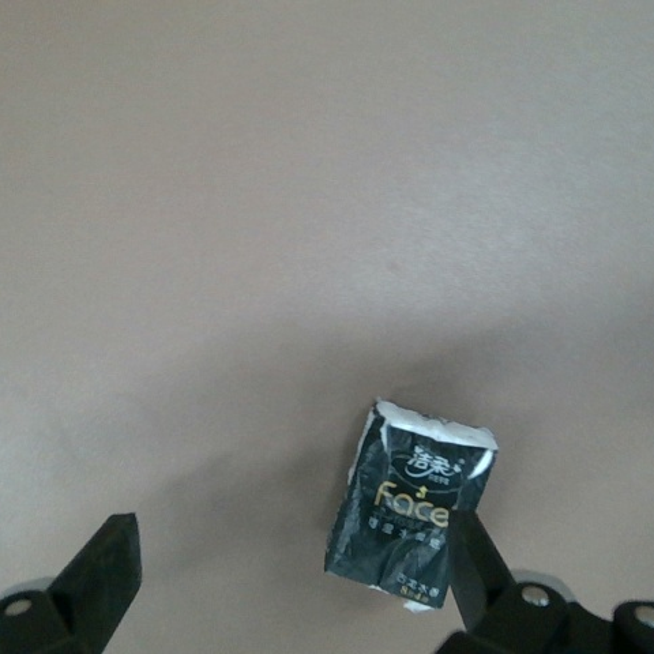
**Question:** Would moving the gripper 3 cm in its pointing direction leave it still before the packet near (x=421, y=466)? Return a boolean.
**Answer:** true

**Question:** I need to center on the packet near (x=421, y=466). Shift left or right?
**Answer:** right

